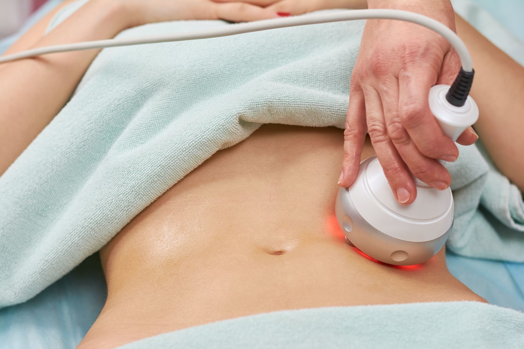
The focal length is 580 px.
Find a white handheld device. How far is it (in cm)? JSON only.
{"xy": [395, 218], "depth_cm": 49.8}
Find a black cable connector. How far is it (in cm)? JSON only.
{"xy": [460, 88], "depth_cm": 43.9}
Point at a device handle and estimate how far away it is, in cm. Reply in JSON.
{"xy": [450, 115], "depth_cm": 44.8}
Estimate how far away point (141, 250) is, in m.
0.584
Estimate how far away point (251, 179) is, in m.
0.614
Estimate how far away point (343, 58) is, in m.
0.653
